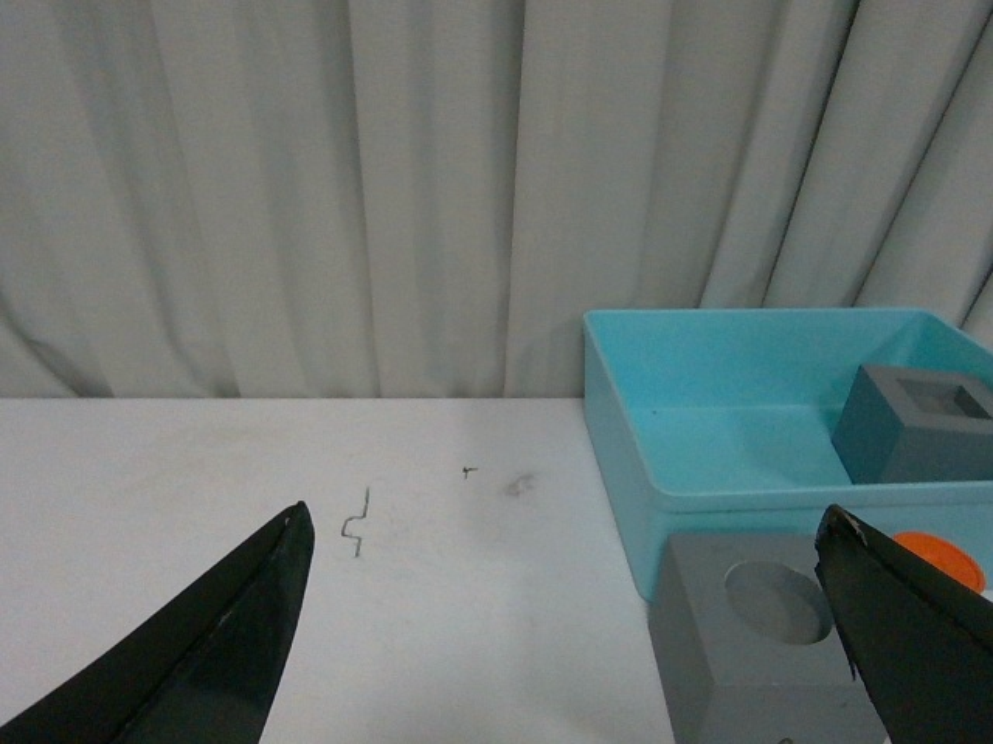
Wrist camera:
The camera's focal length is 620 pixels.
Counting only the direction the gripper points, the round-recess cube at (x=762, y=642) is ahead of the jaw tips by 10.8cm.
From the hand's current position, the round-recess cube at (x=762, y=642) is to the right.
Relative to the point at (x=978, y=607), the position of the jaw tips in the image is higher.
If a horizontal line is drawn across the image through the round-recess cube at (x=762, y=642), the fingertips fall above it.
